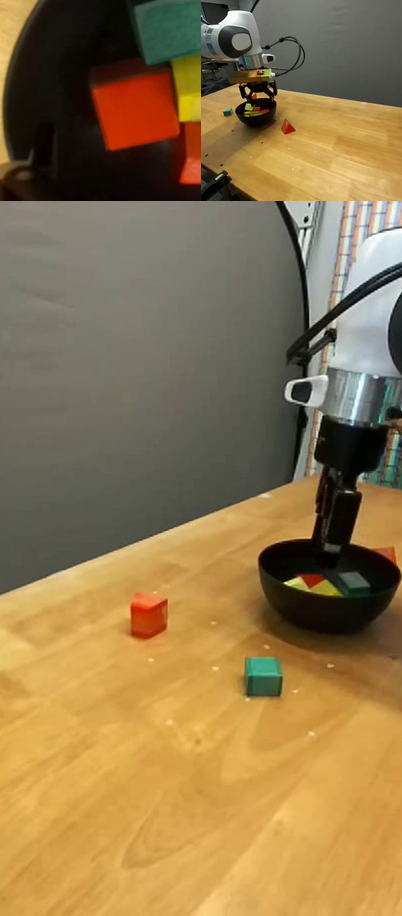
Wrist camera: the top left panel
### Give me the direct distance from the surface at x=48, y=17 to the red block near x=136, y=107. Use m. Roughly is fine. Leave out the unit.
0.06

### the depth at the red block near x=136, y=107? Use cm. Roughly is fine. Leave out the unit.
20

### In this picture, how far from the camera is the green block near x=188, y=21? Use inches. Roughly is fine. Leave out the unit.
6

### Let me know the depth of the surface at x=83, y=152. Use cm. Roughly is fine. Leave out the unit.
22

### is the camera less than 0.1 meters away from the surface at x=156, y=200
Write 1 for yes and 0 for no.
0

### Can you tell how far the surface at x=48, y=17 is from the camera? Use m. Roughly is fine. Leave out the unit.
0.16

